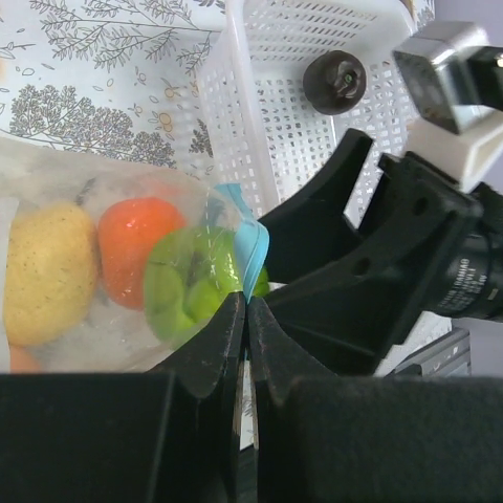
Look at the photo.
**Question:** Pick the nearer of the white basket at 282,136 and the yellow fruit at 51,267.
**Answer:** the yellow fruit

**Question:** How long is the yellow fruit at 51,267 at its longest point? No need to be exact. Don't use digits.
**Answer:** three inches

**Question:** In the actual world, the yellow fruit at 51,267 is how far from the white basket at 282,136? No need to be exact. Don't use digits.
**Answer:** twelve inches

